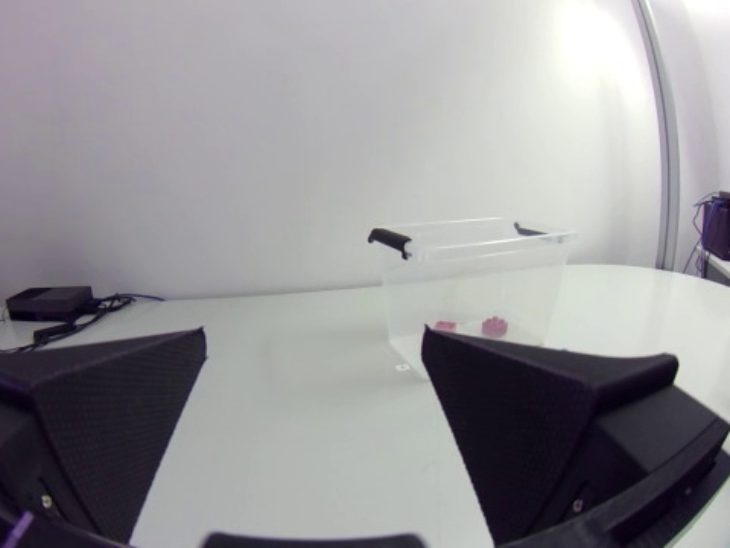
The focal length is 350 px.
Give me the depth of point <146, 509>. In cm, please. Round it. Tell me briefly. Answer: The z-distance from the camera to point <146, 509> is 20 cm.
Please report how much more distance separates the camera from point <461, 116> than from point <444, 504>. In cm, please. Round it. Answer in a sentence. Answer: Subtracting the depth of point <444, 504> from that of point <461, 116> gives 53 cm.
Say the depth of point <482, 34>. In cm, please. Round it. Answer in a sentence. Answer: From the look of it, point <482, 34> is 72 cm from the camera.
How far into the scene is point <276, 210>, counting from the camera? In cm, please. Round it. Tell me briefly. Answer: The camera sees point <276, 210> at a depth of 74 cm.
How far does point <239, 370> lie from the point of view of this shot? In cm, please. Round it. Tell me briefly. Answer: The camera's distance to point <239, 370> comes out to 46 cm.
